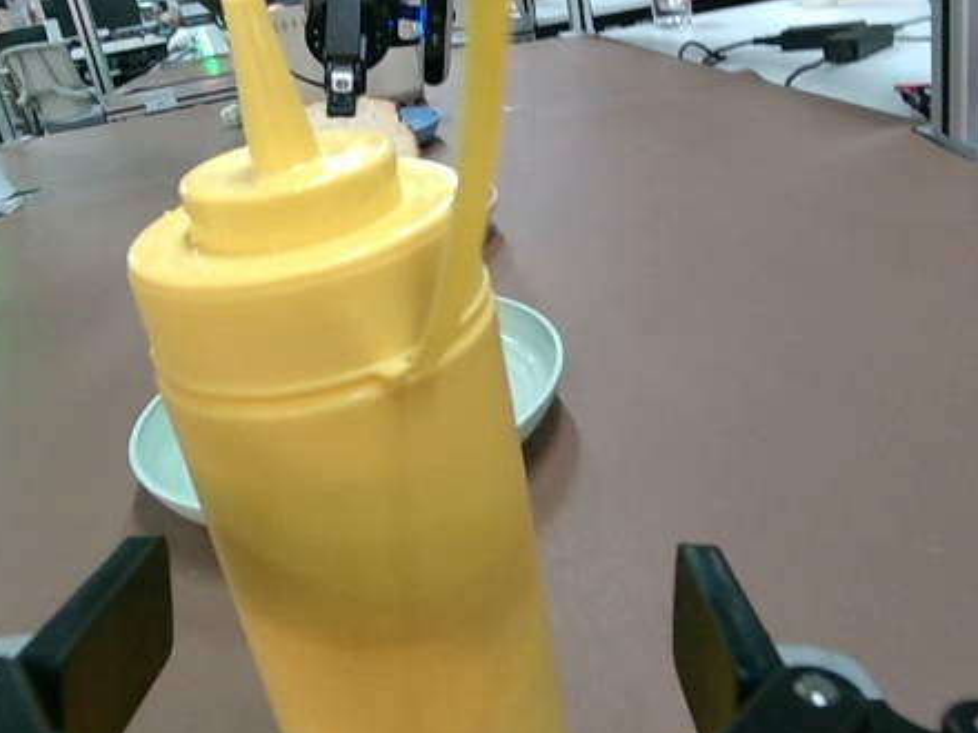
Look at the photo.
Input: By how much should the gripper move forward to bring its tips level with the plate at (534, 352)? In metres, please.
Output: 0.252m.
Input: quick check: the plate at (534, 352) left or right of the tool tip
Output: Right.
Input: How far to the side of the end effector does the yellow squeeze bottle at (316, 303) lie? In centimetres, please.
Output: Left by 1.5cm.
